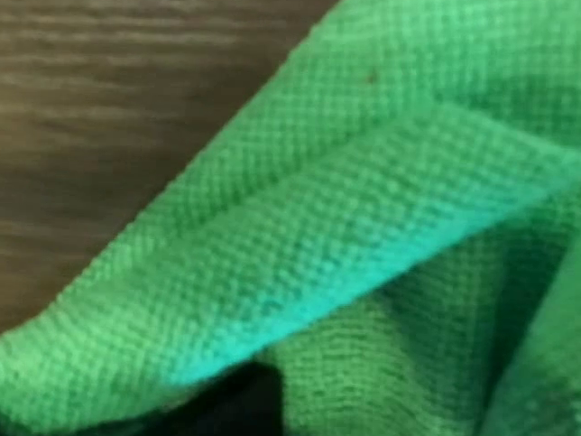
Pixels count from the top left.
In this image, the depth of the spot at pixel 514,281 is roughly 122mm.
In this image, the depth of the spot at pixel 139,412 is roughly 109mm.
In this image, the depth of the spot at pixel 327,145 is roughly 112mm.
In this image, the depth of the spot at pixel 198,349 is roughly 105mm.
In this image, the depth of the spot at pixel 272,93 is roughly 113mm.
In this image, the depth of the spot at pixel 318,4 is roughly 113mm.
